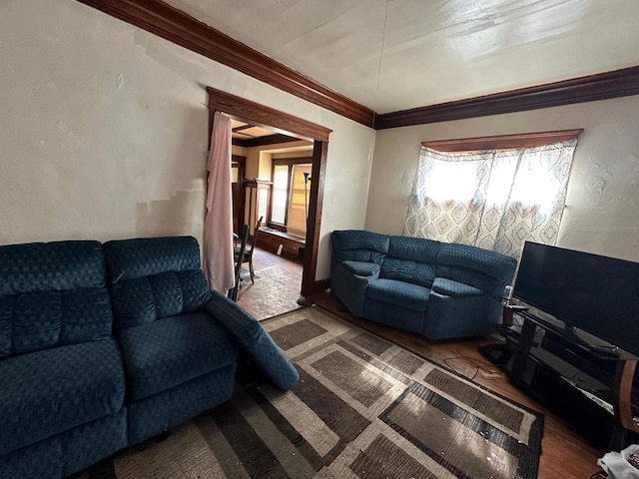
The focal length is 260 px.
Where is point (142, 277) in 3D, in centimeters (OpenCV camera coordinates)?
(-123, 27, 180)

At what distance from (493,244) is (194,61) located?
342cm

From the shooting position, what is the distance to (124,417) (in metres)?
1.28

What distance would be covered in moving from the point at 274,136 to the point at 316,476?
5358 millimetres

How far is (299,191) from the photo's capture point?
18.6 ft

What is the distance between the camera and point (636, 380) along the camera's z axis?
170 cm

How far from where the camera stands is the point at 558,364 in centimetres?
191

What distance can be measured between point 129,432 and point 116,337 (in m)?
0.53

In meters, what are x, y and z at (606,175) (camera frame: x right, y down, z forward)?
(2.49, -0.56, 2.24)

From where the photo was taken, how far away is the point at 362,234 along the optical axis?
3.50 metres

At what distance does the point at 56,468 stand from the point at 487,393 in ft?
8.56

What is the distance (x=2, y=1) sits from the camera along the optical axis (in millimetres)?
1415

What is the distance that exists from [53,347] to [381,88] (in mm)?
3397

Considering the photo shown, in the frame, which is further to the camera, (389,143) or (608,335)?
(389,143)

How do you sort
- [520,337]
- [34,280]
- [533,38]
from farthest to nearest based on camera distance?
[520,337] → [533,38] → [34,280]

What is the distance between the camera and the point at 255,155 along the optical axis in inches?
241

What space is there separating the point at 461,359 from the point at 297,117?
296 cm

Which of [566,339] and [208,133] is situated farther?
[208,133]

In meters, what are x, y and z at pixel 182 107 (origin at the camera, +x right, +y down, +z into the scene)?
(-1.10, -1.06, 2.08)

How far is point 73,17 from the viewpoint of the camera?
1603 millimetres

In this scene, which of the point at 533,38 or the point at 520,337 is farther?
the point at 520,337

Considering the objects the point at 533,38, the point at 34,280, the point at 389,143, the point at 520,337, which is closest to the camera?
the point at 34,280

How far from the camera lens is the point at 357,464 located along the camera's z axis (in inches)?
54.2
